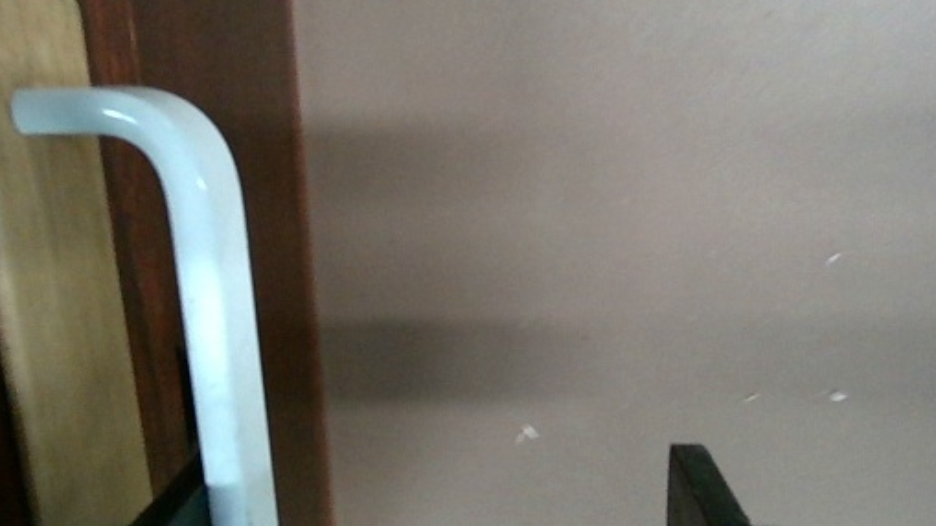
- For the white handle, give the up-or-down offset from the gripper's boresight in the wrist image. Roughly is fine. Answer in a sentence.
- Relative to where the jaws point in the wrist view, the white handle is 78 mm up.
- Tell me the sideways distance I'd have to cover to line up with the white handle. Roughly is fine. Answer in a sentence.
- Laterally, the white handle lies away from the gripper tips by 42 mm to the left.
